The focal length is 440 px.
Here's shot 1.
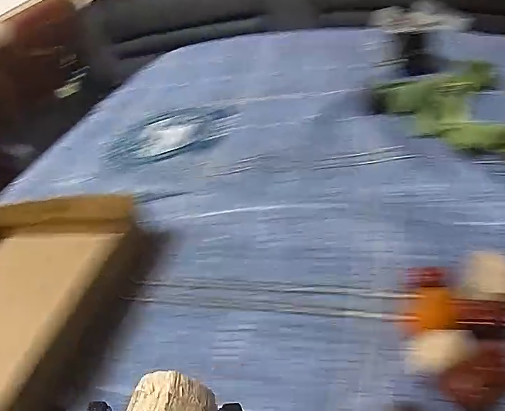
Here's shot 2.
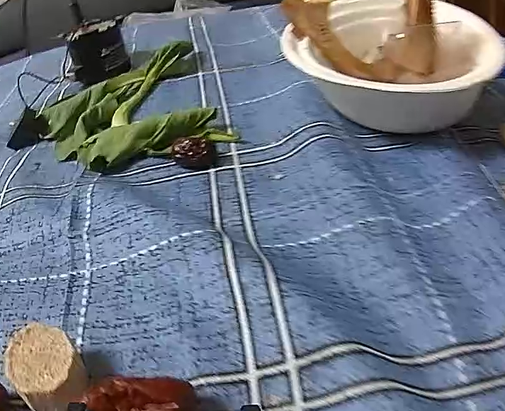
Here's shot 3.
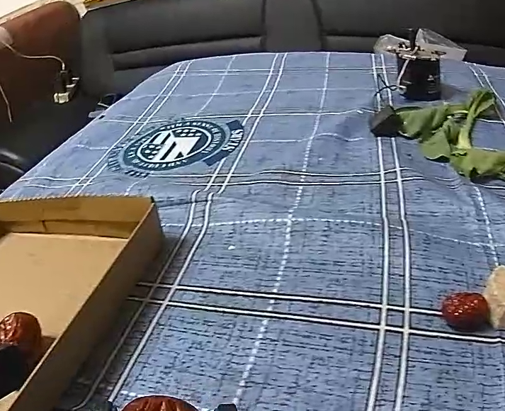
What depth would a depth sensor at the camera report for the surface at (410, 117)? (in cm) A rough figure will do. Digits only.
43
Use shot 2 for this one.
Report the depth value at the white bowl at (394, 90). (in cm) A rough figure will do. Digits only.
22
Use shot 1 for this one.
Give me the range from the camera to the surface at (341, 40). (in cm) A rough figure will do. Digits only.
62
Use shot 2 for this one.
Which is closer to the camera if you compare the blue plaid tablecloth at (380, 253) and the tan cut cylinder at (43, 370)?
tan cut cylinder
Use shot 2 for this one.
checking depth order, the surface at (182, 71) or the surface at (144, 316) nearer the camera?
surface at (144, 316)
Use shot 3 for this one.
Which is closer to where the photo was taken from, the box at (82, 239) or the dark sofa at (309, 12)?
box
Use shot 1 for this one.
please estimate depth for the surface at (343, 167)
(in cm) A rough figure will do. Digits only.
36
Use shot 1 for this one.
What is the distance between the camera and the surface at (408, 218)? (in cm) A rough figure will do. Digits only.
29
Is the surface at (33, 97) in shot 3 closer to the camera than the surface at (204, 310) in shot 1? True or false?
false
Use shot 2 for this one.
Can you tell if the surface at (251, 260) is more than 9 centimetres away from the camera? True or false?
true
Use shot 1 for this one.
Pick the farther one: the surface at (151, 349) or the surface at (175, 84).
surface at (175, 84)
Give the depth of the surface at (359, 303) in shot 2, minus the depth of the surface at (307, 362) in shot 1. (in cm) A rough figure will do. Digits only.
-6
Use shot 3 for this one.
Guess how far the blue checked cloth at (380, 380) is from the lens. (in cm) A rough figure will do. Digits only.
21
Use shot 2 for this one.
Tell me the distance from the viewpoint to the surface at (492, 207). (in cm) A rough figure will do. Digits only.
20
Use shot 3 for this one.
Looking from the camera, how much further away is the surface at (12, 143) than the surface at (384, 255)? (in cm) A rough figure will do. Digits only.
106
